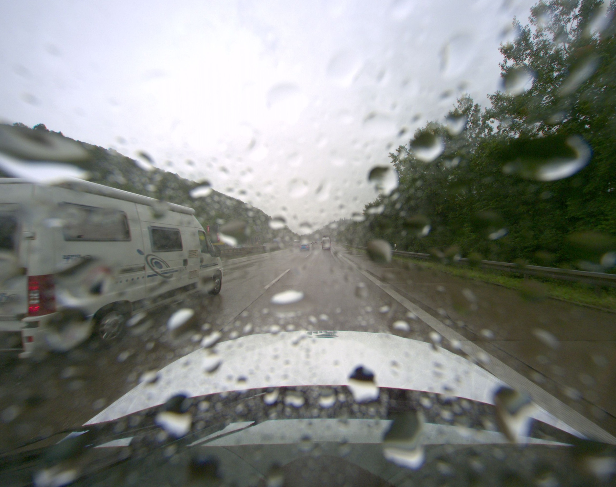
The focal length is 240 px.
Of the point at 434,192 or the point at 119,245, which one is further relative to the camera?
the point at 434,192

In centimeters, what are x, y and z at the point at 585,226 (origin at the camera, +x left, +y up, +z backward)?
(-1041, 63, -855)

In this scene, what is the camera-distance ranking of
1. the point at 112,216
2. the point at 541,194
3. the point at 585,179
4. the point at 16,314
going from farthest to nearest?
the point at 541,194
the point at 585,179
the point at 112,216
the point at 16,314

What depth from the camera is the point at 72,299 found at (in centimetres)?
314

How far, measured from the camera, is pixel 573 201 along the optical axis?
1049 cm

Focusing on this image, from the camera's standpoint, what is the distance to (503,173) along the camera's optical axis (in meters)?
12.6

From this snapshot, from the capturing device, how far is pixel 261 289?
24.9ft

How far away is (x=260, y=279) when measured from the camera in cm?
968

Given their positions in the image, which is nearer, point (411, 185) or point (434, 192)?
point (434, 192)

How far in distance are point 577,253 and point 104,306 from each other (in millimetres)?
14532

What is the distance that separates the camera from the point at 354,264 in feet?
52.1

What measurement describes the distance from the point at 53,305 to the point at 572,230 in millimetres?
14457

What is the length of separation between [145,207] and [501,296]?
8.47 m

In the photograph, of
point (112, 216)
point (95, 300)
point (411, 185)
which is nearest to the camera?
point (95, 300)

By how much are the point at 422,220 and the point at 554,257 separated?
39.8 feet

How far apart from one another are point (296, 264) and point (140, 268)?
496 inches

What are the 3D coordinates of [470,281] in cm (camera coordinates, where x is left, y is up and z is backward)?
(-623, -142, -891)

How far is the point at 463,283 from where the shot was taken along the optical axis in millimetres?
9066

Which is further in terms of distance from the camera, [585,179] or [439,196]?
[439,196]

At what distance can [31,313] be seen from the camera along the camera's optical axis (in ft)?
8.81

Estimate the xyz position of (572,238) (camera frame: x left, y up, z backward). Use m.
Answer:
(-10.11, 0.19, -8.73)

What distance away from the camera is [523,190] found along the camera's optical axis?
36.6 feet

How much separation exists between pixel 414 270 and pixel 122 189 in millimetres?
11737
